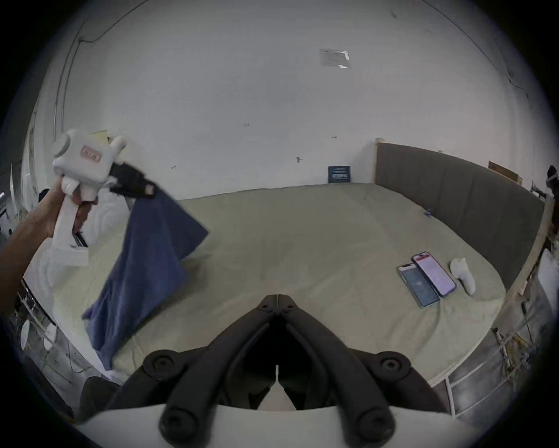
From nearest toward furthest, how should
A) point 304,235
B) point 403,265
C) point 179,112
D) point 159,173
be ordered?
point 403,265 → point 304,235 → point 179,112 → point 159,173

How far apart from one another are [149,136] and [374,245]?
1.643 meters

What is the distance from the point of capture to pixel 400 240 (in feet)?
1.515

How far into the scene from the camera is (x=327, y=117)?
0.966 metres

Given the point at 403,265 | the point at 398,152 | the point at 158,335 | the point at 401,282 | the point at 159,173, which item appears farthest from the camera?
the point at 159,173

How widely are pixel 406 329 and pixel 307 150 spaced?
1.128m

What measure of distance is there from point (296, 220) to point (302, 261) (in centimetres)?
24.3

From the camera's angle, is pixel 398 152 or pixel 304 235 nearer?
pixel 304 235

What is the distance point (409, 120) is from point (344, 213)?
3.847 feet

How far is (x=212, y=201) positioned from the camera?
3.292 feet

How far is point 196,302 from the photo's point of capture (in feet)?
1.112

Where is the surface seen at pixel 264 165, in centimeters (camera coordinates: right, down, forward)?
(-10.6, -41.7, 112.6)

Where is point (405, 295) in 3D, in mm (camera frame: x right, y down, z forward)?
(301, 170, 297)

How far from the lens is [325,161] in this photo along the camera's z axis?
1117 mm

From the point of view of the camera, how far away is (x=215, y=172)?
1133 millimetres

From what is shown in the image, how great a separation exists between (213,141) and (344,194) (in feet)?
3.111

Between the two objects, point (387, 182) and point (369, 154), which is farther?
point (369, 154)

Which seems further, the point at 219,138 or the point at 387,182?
the point at 219,138

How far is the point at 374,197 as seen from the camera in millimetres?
792

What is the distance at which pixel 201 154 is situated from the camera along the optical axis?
106.5 centimetres

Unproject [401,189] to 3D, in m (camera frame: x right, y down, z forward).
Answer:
(0.684, -0.195, 0.750)

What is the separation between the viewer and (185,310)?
31.5 centimetres

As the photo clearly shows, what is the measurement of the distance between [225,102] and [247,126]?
24.5 centimetres
